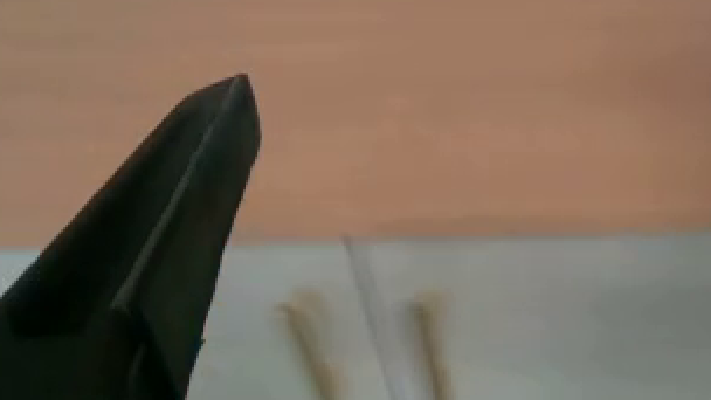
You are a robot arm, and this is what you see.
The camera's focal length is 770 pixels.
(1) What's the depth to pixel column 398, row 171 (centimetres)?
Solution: 43.4 centimetres.
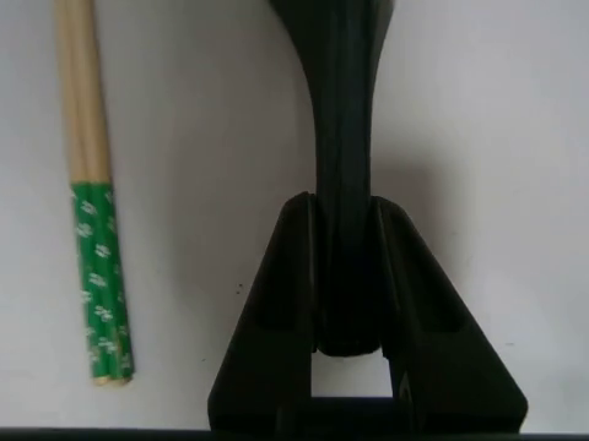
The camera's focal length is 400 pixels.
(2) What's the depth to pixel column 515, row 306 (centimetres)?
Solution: 15.9 centimetres.
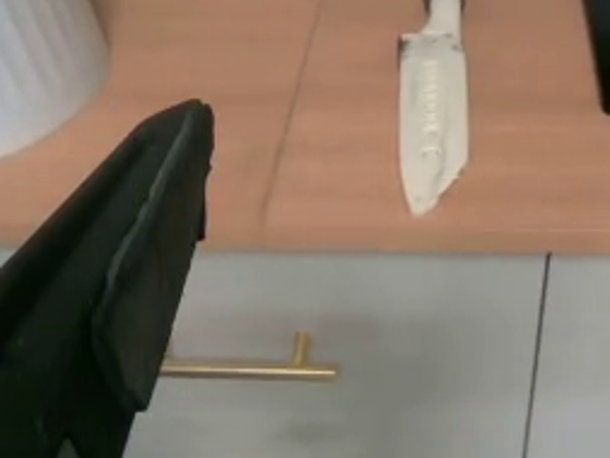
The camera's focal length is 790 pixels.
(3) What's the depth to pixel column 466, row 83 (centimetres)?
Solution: 47.7 centimetres.
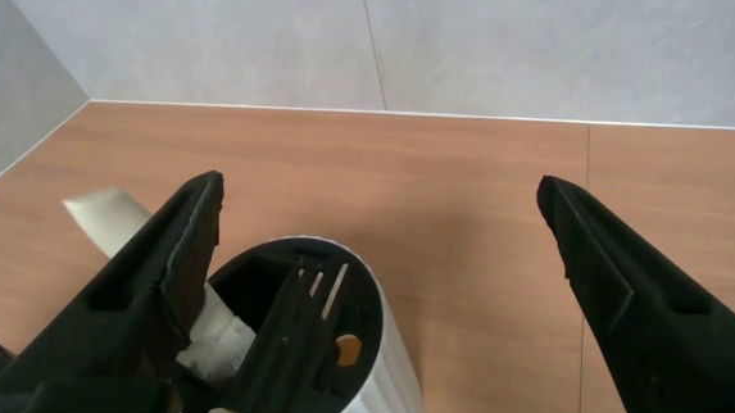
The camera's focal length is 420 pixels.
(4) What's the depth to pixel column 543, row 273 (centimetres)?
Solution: 49.5 centimetres.
